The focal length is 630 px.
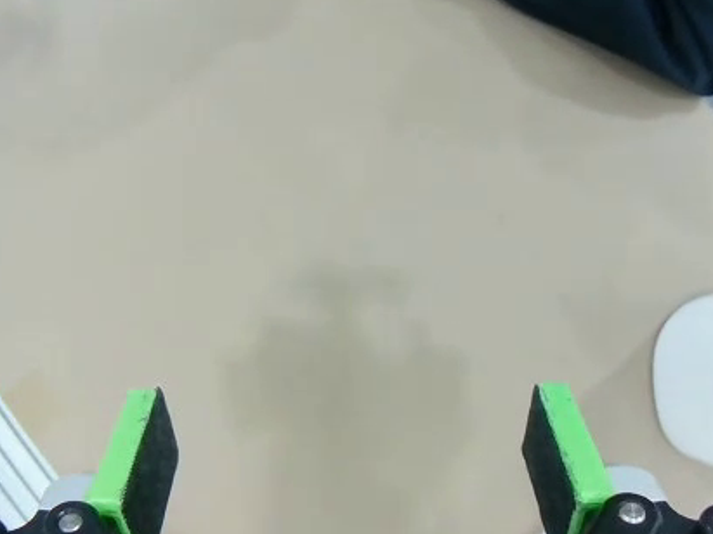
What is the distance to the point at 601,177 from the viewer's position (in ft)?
1.505

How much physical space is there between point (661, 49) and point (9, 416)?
2.237 feet

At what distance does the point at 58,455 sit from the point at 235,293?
190 mm

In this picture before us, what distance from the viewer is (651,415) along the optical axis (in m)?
0.444

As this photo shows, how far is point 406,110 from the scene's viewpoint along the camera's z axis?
18.12 inches

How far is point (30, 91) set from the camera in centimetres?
45.8

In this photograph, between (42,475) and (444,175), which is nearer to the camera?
(444,175)

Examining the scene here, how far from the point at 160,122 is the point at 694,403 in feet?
1.439

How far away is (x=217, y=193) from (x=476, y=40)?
23.0 centimetres

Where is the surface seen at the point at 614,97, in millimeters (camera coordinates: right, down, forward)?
(206, -136, 465)

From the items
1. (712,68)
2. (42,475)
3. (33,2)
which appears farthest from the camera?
(42,475)

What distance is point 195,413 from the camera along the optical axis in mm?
439

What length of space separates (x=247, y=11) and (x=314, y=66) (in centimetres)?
7.4

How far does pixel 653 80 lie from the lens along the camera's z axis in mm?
467

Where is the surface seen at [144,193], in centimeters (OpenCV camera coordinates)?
(-15.8, -5.4, 45.2)

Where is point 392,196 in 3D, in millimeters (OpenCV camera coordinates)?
(26, -51, 455)

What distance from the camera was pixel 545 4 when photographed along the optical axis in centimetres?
43.6

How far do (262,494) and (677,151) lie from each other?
1.374 ft

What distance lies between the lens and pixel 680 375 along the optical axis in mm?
409

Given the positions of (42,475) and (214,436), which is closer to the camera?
(214,436)

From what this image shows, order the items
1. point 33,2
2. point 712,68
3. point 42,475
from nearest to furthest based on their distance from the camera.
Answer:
point 712,68, point 33,2, point 42,475

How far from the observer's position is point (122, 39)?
462 millimetres
